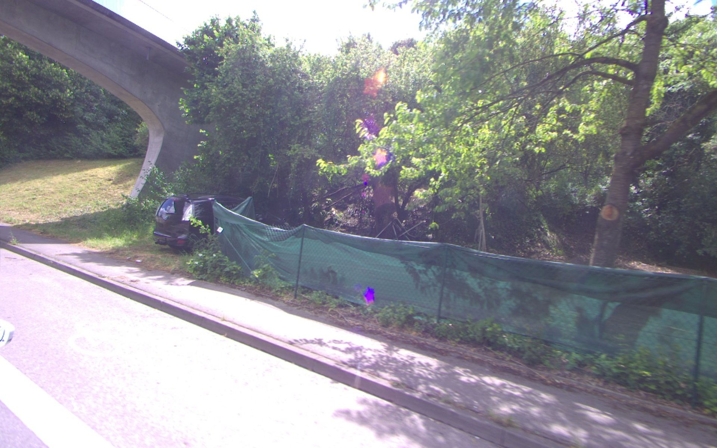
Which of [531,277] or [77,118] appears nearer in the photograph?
[531,277]

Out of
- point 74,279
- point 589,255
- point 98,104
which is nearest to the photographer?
point 74,279

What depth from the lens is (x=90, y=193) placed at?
64.2 feet

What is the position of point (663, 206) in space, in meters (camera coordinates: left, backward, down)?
(-13.61, -16.52, -1.19)

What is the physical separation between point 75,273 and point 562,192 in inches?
797

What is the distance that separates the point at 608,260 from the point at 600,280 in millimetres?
655

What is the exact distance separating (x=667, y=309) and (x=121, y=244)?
12821 mm

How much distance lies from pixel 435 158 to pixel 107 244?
9.87 m

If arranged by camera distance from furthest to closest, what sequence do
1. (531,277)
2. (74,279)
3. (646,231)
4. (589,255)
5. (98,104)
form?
(98,104), (646,231), (589,255), (74,279), (531,277)

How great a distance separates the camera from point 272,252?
7429 mm

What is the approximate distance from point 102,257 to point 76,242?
8.88 ft

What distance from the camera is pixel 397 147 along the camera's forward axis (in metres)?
5.16

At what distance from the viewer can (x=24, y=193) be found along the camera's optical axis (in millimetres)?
19417

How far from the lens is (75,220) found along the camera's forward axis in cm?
1455

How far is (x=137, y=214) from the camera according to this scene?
12.7 meters

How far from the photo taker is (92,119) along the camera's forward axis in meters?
26.5

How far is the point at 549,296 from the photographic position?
4.79m

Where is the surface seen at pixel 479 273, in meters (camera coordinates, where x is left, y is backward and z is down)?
(-1.68, -5.20, 0.54)

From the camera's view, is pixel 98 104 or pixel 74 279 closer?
pixel 74 279

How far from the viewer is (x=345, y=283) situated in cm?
673

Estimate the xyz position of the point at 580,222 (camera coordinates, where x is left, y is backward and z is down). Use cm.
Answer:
(-1082, -1810, -56)

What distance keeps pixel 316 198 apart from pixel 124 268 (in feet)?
34.9

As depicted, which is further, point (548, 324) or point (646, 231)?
point (646, 231)
